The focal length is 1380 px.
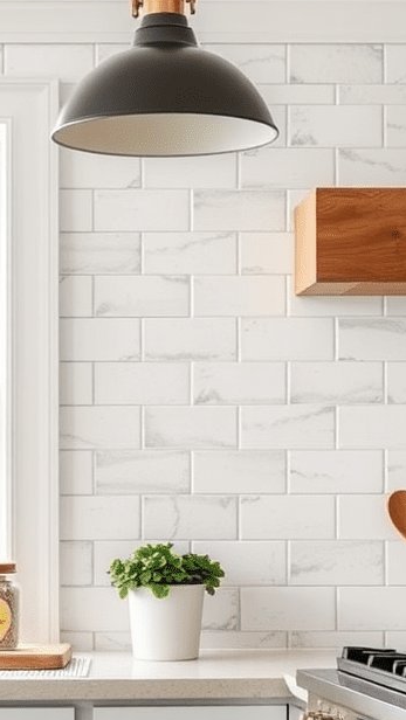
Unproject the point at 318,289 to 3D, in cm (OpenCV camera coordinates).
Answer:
(27, -16, 319)

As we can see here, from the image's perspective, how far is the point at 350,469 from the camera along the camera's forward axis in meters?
3.32

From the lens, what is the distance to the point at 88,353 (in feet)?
10.9

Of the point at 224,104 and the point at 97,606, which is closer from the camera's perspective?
the point at 224,104

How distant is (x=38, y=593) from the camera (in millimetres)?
3258

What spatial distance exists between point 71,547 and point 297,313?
78 cm

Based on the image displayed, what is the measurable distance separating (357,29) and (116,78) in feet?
4.74

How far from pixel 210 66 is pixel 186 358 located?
1276 millimetres

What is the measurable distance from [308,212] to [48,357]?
71 cm

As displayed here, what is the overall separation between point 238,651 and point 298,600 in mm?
195

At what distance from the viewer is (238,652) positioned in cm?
320

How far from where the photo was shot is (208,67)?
213 centimetres

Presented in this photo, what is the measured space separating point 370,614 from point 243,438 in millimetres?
520

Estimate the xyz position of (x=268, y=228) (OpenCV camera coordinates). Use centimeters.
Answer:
(16, -32, 336)

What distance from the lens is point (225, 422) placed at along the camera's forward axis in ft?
10.9

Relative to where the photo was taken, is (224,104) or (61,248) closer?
(224,104)

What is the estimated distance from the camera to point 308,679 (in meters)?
2.57

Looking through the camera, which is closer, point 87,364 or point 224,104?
point 224,104

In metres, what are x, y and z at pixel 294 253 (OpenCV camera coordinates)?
(0.22, -0.26, 3.35)

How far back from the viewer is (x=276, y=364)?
3335 millimetres

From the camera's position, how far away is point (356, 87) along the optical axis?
11.1ft
